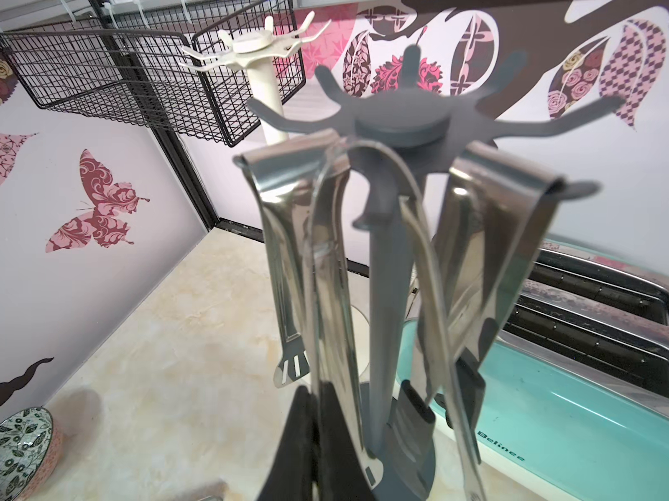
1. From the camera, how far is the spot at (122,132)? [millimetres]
499 millimetres
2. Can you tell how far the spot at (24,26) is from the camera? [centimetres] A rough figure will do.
33 centimetres
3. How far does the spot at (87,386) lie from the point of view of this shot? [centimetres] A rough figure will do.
46 centimetres
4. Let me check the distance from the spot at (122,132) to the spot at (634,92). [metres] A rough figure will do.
0.72 metres
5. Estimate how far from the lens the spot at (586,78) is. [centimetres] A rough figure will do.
28 centimetres
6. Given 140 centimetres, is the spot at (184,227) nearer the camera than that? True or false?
True
